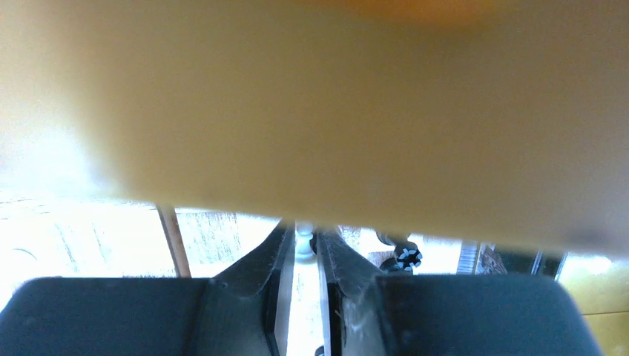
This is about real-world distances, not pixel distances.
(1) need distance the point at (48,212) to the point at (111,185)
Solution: Around 28 mm
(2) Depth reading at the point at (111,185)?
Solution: Around 155 mm
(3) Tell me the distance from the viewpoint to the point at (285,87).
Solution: Around 138 mm
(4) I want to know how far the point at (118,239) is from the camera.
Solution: Around 153 mm
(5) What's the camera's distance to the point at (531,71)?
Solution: Around 137 mm
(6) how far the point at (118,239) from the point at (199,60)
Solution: Around 93 mm
